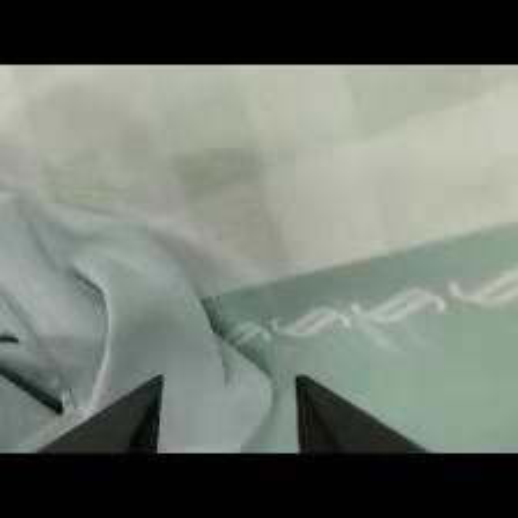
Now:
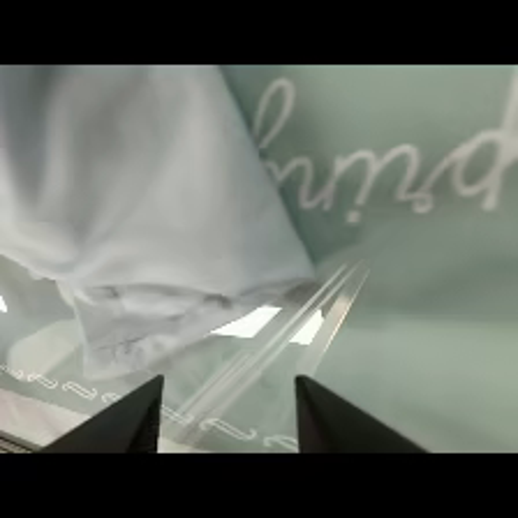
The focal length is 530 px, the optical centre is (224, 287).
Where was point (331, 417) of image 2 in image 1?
on the gripper
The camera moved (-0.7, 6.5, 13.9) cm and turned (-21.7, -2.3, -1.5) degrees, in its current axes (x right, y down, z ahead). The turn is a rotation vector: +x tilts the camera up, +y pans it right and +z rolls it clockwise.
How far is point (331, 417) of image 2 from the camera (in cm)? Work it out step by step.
Match in image 1: it moves with the camera, so can't triangulate
Depth by eye ≈ 15.6 cm
